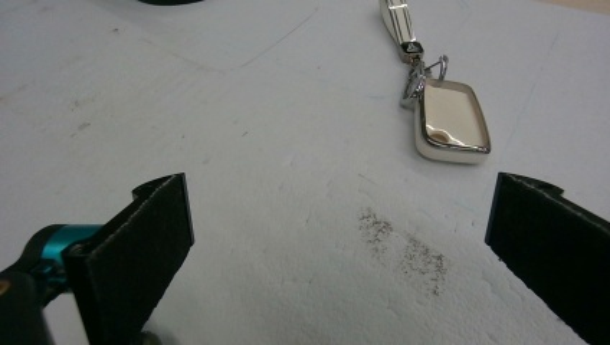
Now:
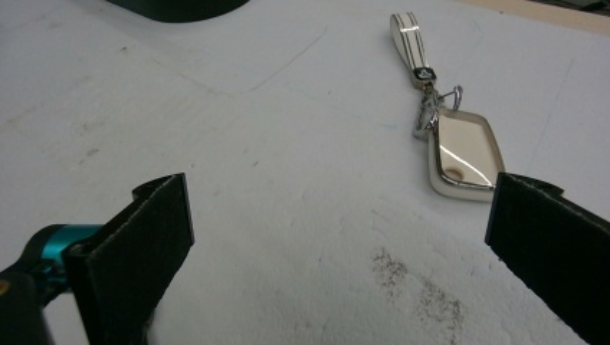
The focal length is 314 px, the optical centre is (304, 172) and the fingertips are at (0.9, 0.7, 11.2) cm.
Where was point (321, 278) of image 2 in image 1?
[308, 237]
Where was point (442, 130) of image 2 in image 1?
[427, 98]
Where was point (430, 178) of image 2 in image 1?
[416, 143]
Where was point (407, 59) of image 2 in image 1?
[395, 35]
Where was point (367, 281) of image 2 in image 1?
[353, 238]
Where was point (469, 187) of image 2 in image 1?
[453, 148]
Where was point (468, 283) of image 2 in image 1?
[451, 239]
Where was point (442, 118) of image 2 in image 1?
[428, 88]
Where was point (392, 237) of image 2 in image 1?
[378, 199]
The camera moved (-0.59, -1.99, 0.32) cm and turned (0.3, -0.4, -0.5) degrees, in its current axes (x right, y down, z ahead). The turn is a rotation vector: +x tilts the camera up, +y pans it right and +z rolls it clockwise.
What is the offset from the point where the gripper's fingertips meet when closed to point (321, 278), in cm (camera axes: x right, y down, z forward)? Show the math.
Match in image 1: (308, 237)
Lens distortion: small
With the camera's turn undone = (308, 237) rotated by (-0.3, 0.4, 0.5) degrees = (310, 239)
Shift in y = 239 − 278 = -39 px
Pixels from centre = 239 − 172 = 67 px
Depth = (focal length × move down − pixels from centre × move ahead) / shift = (314 × (-1.99) − 67 × 0.32) / (-39) = (-624.86 − 21.44) / (-39) = -646.3 / (-39) = 16.6 cm
Right of the camera = (x − centre x) × depth / focal length = (321 − 304) × 16.6 / 314 = 0.9 cm
Down from the camera = (y − centre y) × depth / focal length = (278 − 172) × 16.6 / 314 = 5.6 cm
From the fingertips = (right, down, depth) − fingertips = (0.9, 5.6, 16.6) − (0.9, 0.7, 11.2) = (0.0, 4.9, 5.4) cm
Would the fingertips close on that exact spot? no
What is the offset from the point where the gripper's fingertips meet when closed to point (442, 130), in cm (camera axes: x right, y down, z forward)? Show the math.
Match in image 1: (427, 98)
Lens distortion: small
With the camera's turn undone = (427, 98) rotated by (-0.3, 0.4, 0.5) degrees = (430, 101)
Shift in y = 101 − 130 = -29 px
Pixels from centre = 101 − 172 = -71 px
Depth = (focal length × move down − pixels from centre × move ahead) / shift = (314 × (-1.99) − (-71) × 0.32) / (-29) = (-624.86 − (-22.72)) / (-29) = -602.14 / (-29) = 20.8 cm
Right of the camera = (x − centre x) × depth / focal length = (442 − 304) × 20.8 / 314 = 9.1 cm
Down from the camera = (y − centre y) × depth / focal length = (130 − 172) × 20.8 / 314 = -2.8 cm
From the fingertips = (right, down, depth) − fingertips = (9.1, -2.8, 20.8) − (0.9, 0.7, 11.2) = (8.2, -3.5, 9.6) cm
Would the fingertips close on that exact spot? no
